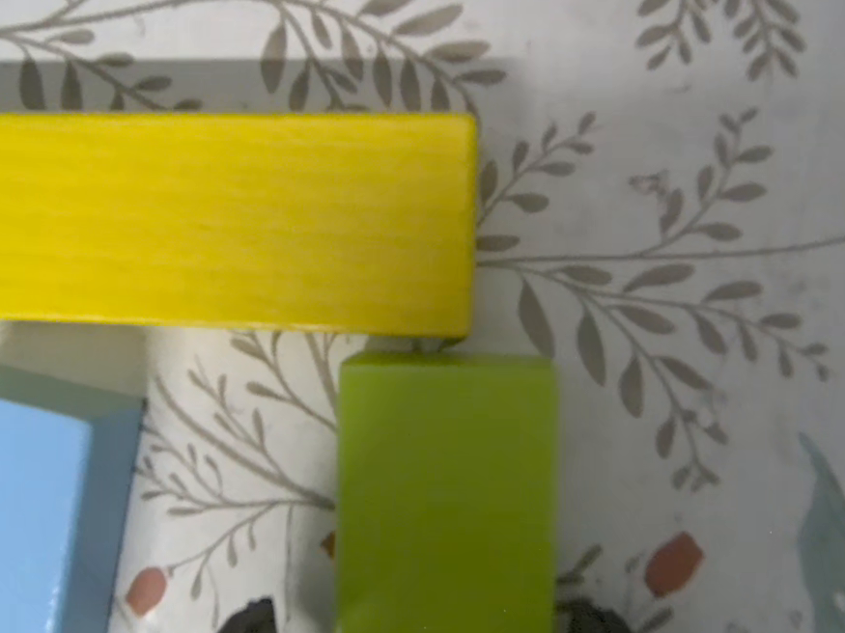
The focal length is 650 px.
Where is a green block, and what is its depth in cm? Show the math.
Pixel: (448, 422)
Opposite edges: (338, 595), (552, 600)
Apparent size = √((552 - 338)² + (600 - 595)²) = 214 px
True size ≈ 2.9 cm
Distance from the camera = focal length · true size / apparent size = 650 · 2.9 / 214 = 8.8 cm
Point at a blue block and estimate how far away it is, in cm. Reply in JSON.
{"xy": [23, 446], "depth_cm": 9.5}
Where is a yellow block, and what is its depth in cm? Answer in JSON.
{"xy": [222, 221], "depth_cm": 9.2}
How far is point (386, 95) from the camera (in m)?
0.10
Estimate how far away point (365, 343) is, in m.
0.10
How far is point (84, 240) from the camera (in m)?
0.09
